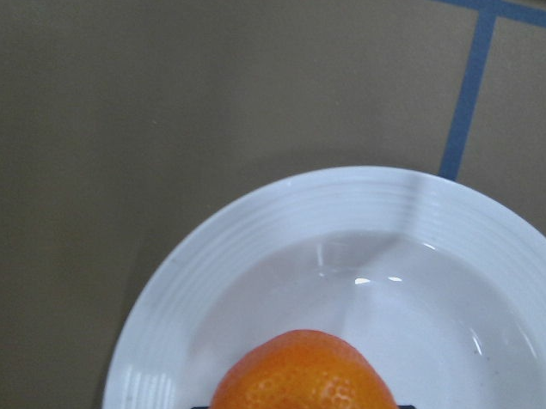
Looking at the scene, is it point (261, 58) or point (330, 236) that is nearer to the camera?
point (330, 236)

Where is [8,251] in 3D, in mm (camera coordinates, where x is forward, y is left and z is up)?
(216, 143, -25)

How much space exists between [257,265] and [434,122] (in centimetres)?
12.4

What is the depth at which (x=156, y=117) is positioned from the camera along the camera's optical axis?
222 mm

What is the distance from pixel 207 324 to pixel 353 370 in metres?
0.075

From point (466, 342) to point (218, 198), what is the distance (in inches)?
5.54

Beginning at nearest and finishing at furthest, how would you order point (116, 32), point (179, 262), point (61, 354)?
1. point (179, 262)
2. point (61, 354)
3. point (116, 32)

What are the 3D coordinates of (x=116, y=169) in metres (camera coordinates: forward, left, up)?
(0.219, 0.086, 0.019)

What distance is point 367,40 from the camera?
0.224 m

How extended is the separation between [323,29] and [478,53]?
87mm

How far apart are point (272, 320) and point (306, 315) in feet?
0.055

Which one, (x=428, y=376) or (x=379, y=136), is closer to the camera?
(x=428, y=376)

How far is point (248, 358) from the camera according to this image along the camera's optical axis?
141 millimetres

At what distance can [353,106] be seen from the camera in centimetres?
21.9

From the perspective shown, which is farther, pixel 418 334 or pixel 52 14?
pixel 52 14

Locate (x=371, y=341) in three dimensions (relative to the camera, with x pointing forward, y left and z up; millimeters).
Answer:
(194, -48, -67)

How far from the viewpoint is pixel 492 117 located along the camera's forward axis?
8.52 inches

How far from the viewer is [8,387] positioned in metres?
0.207

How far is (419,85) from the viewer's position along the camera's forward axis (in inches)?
8.65

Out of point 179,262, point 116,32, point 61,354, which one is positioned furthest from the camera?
point 116,32

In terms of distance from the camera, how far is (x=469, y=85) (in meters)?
0.219

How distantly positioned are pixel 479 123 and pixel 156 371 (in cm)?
20.5

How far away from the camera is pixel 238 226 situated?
7.05 inches
